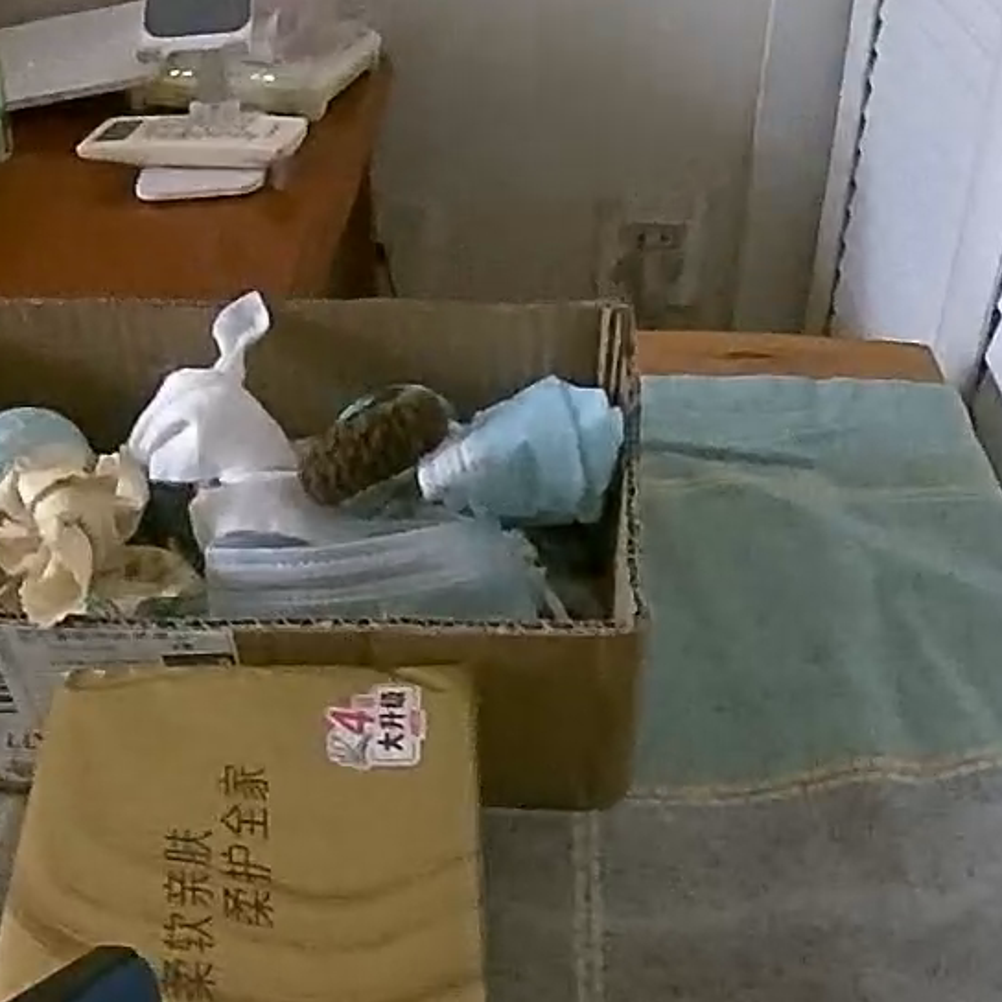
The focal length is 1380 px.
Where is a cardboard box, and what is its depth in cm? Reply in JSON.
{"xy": [582, 662], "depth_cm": 30.3}
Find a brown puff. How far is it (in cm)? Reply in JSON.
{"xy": [371, 441], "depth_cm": 33.4}
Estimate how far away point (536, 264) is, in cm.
104.9
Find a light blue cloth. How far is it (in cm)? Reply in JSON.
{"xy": [536, 459], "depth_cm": 32.9}
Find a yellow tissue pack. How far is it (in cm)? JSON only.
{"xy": [269, 883], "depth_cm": 24.9}
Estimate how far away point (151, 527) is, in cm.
36.9
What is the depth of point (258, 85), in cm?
76.9
